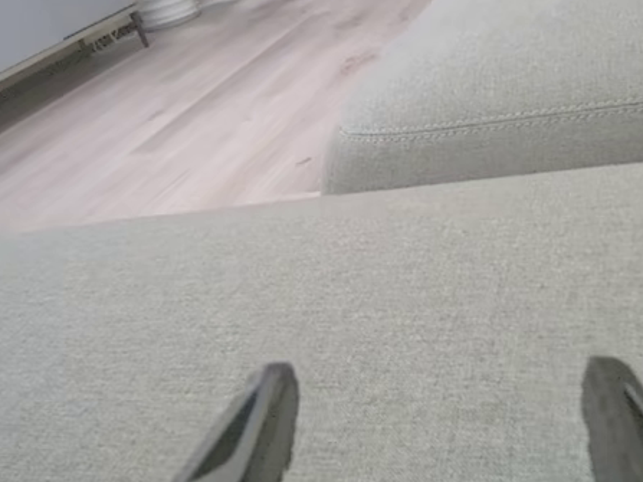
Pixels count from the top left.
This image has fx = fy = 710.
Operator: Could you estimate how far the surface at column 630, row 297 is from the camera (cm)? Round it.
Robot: 21cm
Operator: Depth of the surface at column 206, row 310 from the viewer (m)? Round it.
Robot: 0.29m
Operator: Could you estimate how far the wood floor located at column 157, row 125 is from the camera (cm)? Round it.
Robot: 206cm
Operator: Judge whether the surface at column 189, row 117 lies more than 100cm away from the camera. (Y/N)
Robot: Y
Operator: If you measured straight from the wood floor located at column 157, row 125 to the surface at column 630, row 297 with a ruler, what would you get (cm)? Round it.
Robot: 195cm
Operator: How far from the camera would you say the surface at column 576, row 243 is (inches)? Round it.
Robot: 10in
